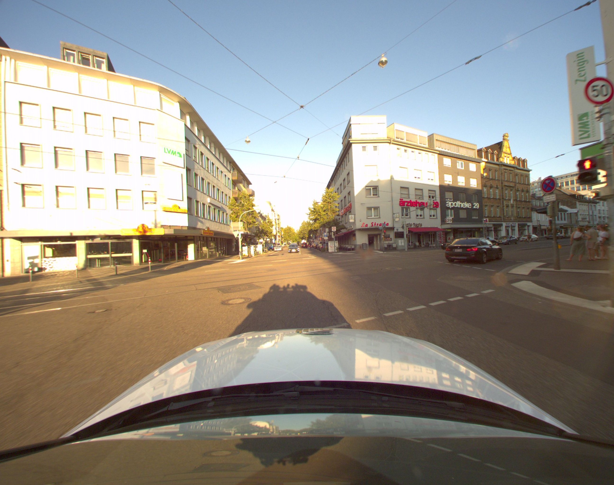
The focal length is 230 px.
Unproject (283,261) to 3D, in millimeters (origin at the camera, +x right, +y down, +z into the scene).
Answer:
(-2379, 1707, 19619)

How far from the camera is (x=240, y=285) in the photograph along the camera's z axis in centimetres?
835

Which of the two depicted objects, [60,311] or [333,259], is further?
[333,259]

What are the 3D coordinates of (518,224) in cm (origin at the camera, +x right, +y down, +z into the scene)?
(4560, -358, 5066)

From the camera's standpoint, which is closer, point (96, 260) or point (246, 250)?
point (96, 260)

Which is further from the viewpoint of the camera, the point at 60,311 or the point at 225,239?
the point at 225,239

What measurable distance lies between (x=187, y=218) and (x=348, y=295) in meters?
21.8

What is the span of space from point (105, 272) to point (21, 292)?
8357 mm

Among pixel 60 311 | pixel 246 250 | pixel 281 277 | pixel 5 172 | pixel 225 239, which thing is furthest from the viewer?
pixel 225 239

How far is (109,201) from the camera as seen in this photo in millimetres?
19361

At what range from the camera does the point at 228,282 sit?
933 centimetres

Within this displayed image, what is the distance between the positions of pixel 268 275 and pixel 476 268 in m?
9.50

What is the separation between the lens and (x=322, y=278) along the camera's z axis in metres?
9.27

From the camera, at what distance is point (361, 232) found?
33.7 m

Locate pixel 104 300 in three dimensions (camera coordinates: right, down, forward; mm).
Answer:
(-6065, 1726, 6726)

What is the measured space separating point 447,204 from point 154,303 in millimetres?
44262

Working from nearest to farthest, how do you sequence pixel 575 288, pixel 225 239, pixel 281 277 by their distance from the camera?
pixel 575 288
pixel 281 277
pixel 225 239

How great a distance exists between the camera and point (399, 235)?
3432 cm

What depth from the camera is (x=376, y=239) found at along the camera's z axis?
3591cm

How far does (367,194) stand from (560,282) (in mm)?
28620

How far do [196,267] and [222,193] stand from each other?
19.9m

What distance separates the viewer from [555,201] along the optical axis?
9.25 meters

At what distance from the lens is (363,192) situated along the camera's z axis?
3376 centimetres
